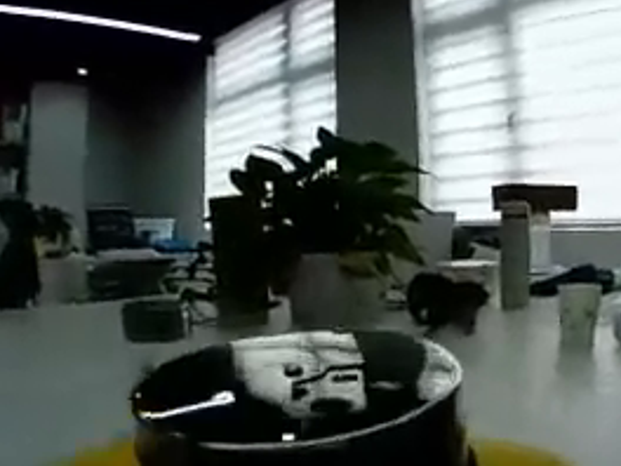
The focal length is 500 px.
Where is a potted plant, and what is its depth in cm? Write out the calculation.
Position in the image: (335, 205)
Edges: (314, 149), (377, 311)
Size in pixels = sqrt((377 - 314)^2 + (311 - 149)^2) = 174 px
Real size ≈ 32.8 cm
Depth = focal length * real size / size in pixels = 500 * 32.8 / 174 = 94.3 cm
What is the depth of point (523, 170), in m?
2.245
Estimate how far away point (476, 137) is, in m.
2.436
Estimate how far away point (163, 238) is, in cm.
352.6
